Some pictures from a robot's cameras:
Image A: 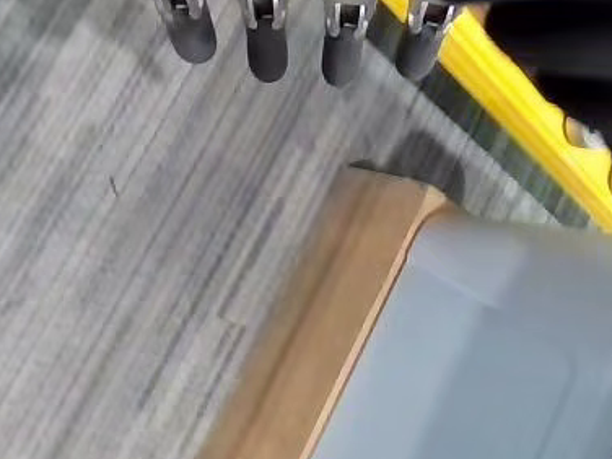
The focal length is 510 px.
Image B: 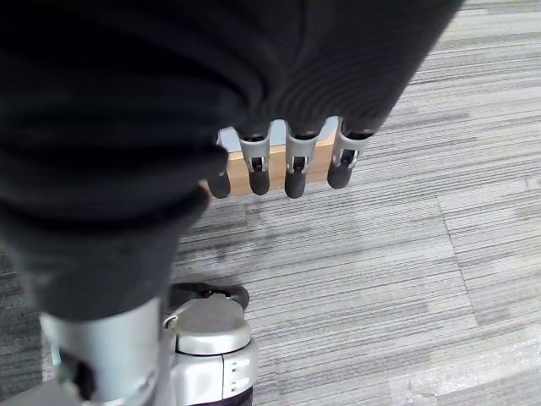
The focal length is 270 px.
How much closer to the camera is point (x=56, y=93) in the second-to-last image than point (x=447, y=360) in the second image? 10.9 cm.
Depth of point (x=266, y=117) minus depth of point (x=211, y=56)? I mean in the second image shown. ~4.2 cm.
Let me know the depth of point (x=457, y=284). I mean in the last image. ~67.5 cm.
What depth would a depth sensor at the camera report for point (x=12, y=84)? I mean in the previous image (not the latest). ~51.1 cm.
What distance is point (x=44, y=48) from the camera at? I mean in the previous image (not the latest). ~51.8 cm.
